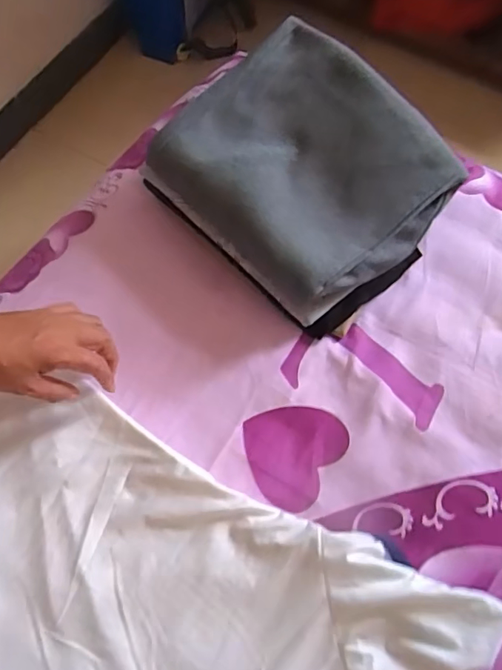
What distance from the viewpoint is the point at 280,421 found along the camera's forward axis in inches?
21.08

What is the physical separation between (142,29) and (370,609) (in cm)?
139.0

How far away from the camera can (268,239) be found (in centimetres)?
51.4

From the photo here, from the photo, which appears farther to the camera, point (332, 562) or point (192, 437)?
point (192, 437)

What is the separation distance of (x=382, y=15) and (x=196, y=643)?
1439 millimetres

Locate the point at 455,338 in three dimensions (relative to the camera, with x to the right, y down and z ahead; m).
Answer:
(0.234, 0.004, 0.563)

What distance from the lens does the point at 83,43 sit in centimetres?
130.3

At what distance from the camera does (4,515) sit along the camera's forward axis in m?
0.503

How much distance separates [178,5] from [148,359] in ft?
3.507

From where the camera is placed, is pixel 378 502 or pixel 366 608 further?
pixel 378 502

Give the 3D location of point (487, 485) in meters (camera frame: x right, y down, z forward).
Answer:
(0.245, 0.155, 0.509)

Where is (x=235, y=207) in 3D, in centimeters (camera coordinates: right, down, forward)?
(-1.6, -13.4, 52.7)

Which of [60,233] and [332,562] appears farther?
[60,233]

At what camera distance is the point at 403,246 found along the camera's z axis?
0.528m

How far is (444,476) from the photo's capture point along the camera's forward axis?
0.510m

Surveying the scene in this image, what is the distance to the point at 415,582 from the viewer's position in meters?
0.459

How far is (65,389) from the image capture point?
474mm

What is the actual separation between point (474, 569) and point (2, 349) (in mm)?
482

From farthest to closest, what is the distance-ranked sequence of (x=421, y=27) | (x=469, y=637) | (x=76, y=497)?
(x=421, y=27), (x=76, y=497), (x=469, y=637)

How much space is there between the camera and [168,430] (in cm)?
53.7

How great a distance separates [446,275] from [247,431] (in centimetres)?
30.2

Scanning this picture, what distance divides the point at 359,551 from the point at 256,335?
24.7 centimetres

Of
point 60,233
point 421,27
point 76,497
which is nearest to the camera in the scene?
point 76,497
